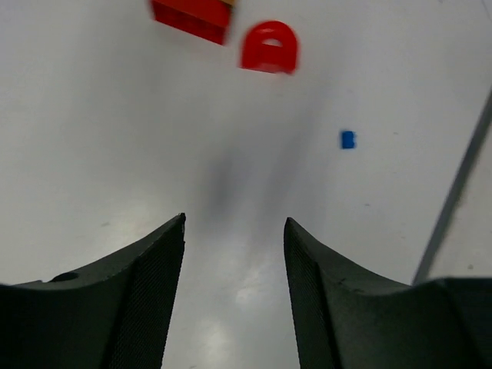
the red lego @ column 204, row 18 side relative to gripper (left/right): left
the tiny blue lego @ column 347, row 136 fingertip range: 17.2 centimeters
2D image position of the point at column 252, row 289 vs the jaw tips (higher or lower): lower
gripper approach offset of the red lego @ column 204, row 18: 16.0 centimeters
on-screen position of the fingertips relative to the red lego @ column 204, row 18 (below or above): below
